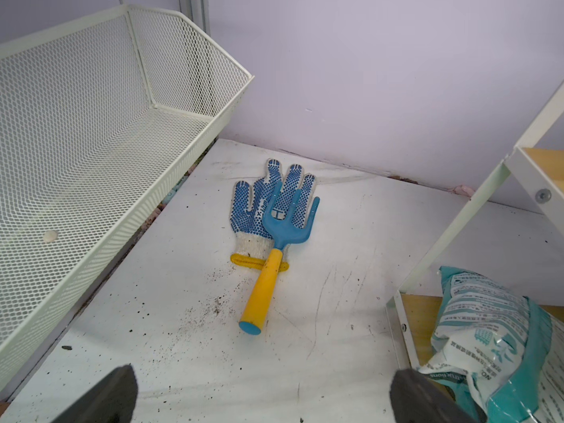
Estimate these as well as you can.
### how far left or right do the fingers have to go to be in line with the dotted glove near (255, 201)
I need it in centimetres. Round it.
left 2 cm

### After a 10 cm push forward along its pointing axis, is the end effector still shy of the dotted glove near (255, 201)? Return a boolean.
true

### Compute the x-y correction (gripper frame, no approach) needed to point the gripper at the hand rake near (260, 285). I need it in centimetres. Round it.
left 1 cm; down 10 cm

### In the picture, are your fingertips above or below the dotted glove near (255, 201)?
below

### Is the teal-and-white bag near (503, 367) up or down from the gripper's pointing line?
down

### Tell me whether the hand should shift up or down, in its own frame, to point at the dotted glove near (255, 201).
down

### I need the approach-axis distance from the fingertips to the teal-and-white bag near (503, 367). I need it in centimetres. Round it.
6 cm

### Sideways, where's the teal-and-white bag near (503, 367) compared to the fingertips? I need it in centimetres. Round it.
right 15 cm

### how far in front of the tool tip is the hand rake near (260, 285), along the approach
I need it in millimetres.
188 mm

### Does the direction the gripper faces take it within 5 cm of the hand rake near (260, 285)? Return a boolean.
false

